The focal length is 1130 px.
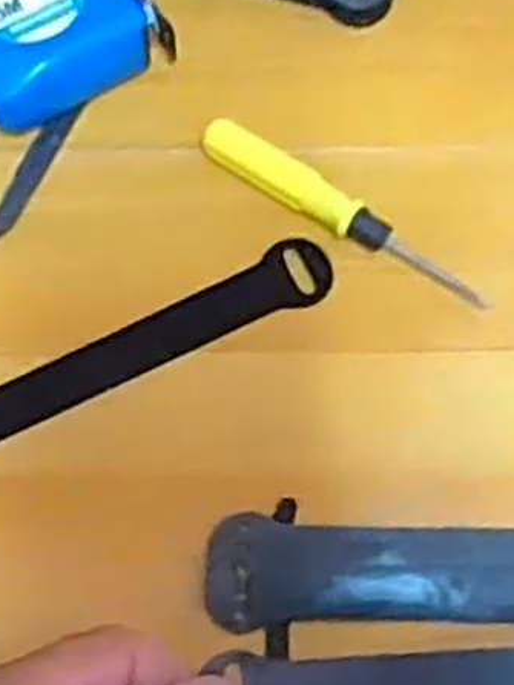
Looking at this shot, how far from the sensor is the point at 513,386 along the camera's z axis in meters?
0.419

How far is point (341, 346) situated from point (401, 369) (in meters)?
0.024

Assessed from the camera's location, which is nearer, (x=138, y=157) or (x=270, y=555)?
(x=270, y=555)

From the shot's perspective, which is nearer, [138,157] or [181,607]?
[181,607]

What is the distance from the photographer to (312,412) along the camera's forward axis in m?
0.413

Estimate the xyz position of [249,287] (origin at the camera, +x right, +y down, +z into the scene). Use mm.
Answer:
(-3, -20, 428)

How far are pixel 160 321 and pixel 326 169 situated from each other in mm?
84

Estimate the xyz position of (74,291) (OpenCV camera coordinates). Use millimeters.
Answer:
(-69, -19, 428)

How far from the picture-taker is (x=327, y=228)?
0.430 m

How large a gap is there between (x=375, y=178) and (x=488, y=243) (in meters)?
0.049

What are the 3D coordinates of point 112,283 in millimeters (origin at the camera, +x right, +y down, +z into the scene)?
(-55, -22, 429)

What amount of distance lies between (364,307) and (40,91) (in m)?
0.146

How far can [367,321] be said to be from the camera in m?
0.425

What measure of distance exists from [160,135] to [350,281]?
0.315 feet

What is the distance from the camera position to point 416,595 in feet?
1.285

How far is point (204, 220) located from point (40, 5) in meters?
0.099

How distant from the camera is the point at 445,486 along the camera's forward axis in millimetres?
407

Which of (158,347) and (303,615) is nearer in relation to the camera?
(303,615)

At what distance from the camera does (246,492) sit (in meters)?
0.399

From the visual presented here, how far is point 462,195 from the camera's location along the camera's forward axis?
43.5 cm

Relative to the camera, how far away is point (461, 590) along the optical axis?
15.44 inches
